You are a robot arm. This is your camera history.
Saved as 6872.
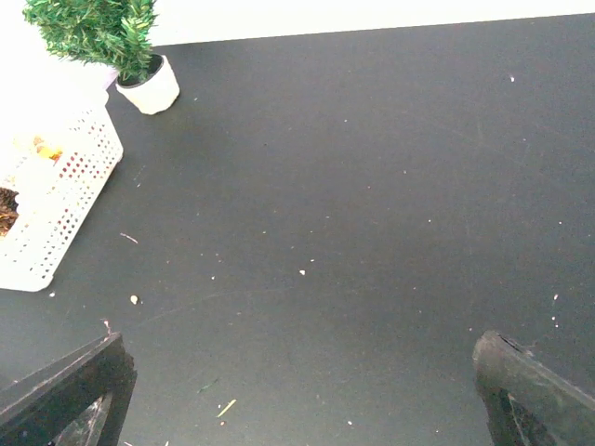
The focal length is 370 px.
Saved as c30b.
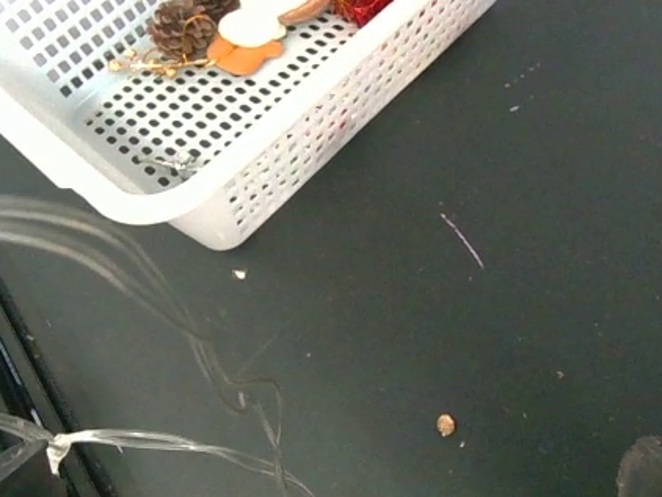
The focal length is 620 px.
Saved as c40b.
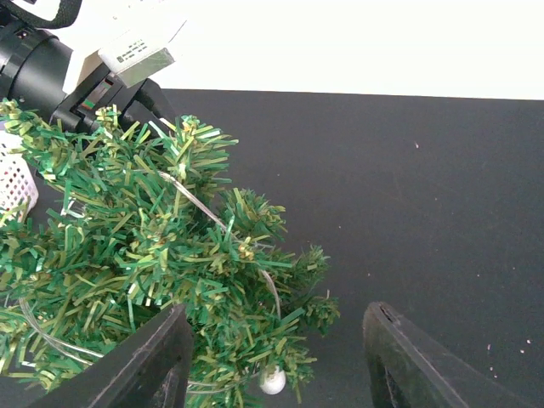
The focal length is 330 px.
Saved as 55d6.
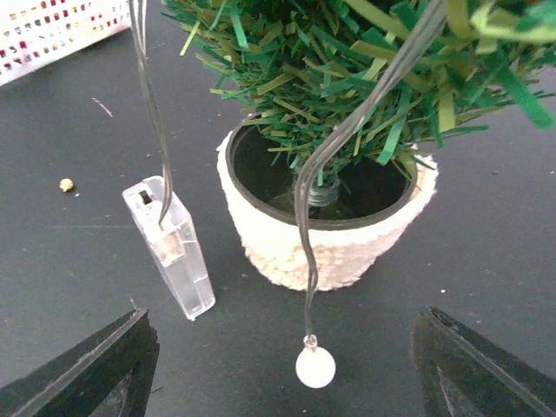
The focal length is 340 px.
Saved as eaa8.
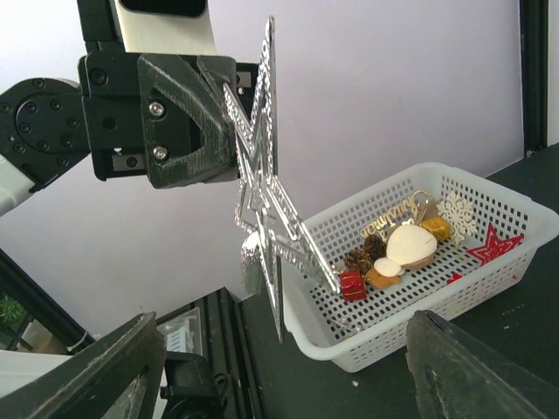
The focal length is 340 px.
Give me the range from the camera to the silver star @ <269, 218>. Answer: It's about 9.3 centimetres away.
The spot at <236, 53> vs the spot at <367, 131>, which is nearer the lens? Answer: The spot at <236, 53>.
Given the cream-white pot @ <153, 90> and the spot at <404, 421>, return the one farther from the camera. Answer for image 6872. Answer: The cream-white pot @ <153, 90> is further.
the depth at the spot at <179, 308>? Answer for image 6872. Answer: Close to 43.9 centimetres.
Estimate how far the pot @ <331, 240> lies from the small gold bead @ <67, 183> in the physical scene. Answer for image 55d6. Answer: Roughly 20.2 centimetres in a straight line.
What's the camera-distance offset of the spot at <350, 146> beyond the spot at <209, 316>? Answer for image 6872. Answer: 8.1 centimetres behind.
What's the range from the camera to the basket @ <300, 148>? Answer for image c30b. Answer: 33.5 centimetres from the camera.
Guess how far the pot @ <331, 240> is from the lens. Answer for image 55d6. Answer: The depth is 14.6 centimetres.
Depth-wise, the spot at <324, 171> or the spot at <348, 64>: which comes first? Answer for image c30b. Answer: Pretty sure it's the spot at <348, 64>.
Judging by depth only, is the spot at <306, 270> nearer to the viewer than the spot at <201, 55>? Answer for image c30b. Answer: Yep.
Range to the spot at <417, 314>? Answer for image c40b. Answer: 36.4 centimetres from the camera.
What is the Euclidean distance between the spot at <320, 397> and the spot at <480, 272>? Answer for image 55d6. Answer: approx 12.7 centimetres
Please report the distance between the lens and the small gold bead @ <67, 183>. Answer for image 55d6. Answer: I'd estimate 24.3 centimetres.
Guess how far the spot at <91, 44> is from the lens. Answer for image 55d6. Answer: Estimated at 40.0 centimetres.
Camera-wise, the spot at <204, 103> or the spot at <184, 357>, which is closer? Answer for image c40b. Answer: That's the spot at <184, 357>.
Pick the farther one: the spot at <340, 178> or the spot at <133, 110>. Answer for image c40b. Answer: The spot at <340, 178> is the farther one.
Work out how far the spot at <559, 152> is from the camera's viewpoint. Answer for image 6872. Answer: It's 40.8 centimetres away.
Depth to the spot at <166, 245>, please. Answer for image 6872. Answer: I'd say 49.9 centimetres.
